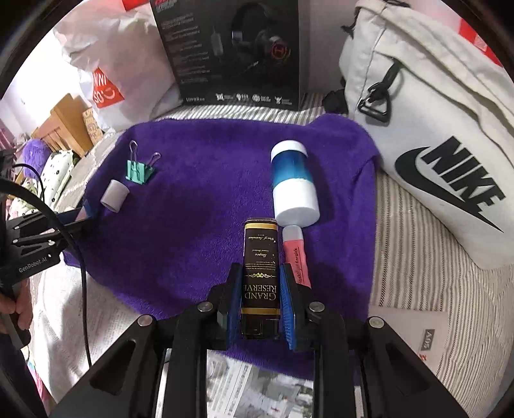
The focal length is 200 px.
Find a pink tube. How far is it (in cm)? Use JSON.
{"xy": [296, 254], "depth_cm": 14.7}
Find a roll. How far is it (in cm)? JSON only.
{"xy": [114, 195], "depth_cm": 18.7}
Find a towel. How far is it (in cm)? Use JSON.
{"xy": [199, 225], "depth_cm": 18.1}
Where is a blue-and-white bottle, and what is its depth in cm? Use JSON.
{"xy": [294, 186], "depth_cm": 14.9}
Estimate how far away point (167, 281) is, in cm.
15.7
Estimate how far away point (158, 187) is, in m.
0.21
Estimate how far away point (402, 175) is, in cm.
16.3
